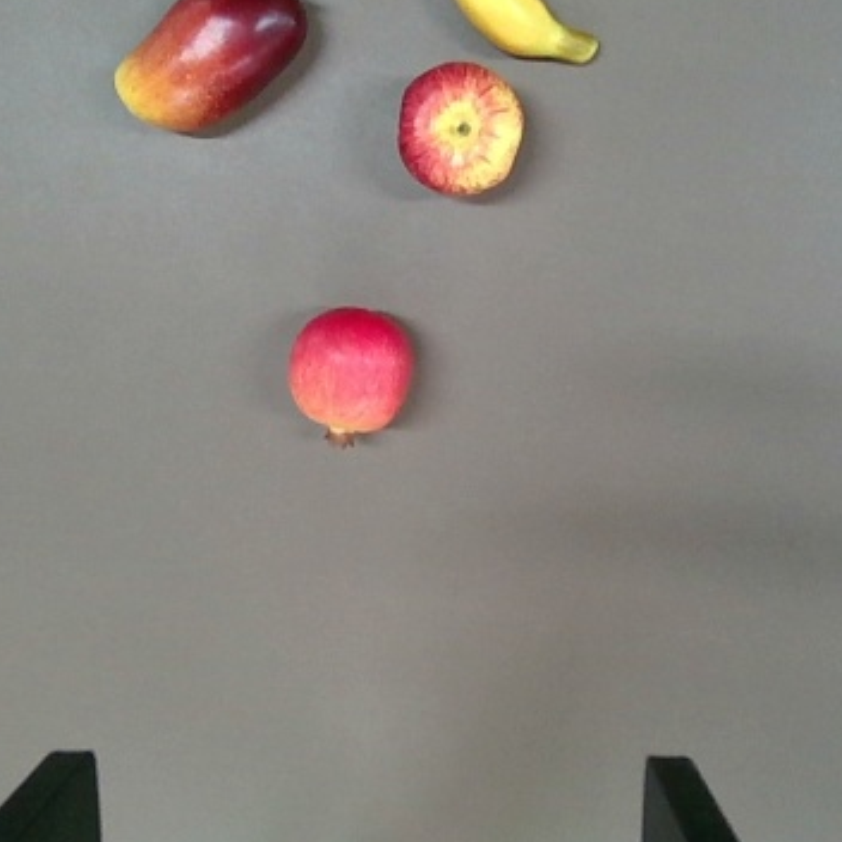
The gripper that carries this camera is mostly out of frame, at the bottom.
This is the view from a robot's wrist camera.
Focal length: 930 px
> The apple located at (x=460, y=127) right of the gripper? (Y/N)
Y
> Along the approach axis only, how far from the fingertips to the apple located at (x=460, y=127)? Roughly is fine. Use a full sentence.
Depth-wise, along the approach, the apple located at (x=460, y=127) lies in front of the fingers by 37 centimeters.
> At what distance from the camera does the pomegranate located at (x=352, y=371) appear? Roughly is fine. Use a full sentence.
Seen from the camera, the pomegranate located at (x=352, y=371) lies at a depth of 55 centimeters.
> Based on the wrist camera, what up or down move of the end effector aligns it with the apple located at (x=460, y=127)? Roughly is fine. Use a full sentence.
The gripper's vertical error to the apple located at (x=460, y=127), expressed in its own frame, is 21 centimeters up.
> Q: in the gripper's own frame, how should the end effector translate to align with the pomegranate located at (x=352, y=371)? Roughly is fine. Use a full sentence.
You point straight at the pomegranate located at (x=352, y=371) after moving 4 centimeters left and 8 centimeters up.
